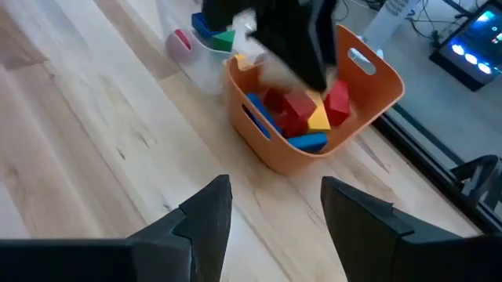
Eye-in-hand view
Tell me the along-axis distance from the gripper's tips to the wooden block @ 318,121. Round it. Roughly 19 centimetres ahead of the tips.
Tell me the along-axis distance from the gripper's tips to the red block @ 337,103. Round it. Roughly 23 centimetres ahead of the tips.
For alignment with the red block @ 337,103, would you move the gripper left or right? That's right.
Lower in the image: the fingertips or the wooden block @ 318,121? In the image, the fingertips appear lower than the wooden block @ 318,121.
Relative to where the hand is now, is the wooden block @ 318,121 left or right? Right for the wooden block @ 318,121.
